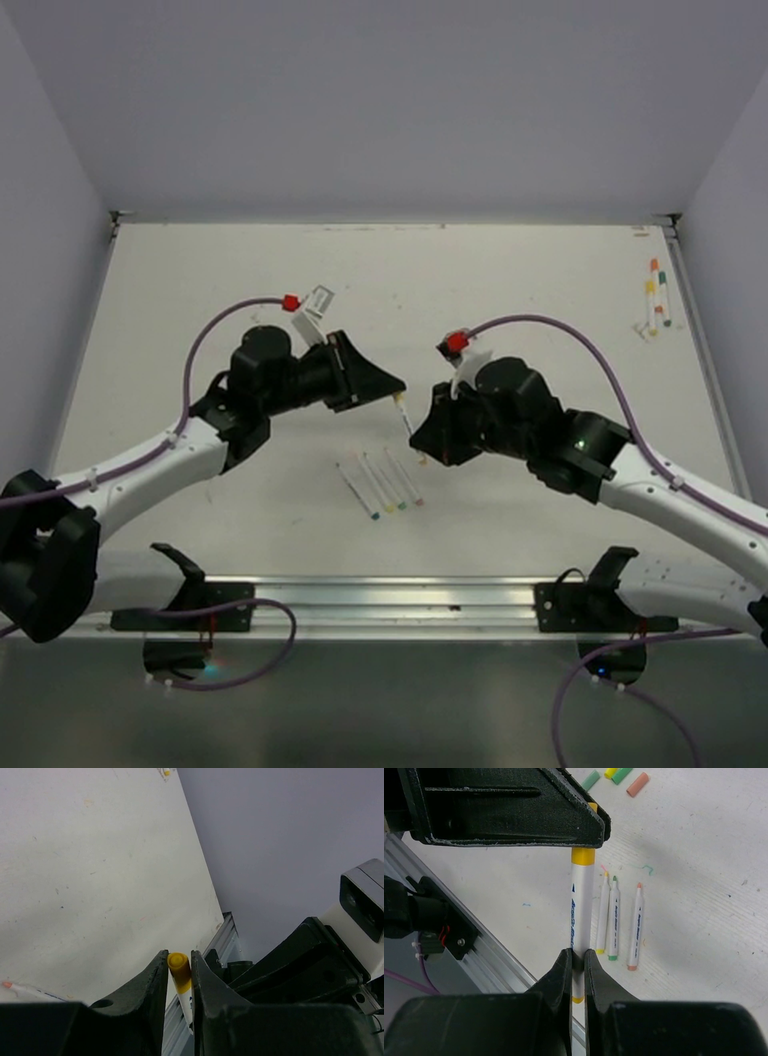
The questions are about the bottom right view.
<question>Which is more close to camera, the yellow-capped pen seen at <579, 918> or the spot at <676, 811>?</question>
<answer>the yellow-capped pen seen at <579, 918></answer>
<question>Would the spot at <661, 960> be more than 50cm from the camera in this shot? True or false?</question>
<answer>false</answer>
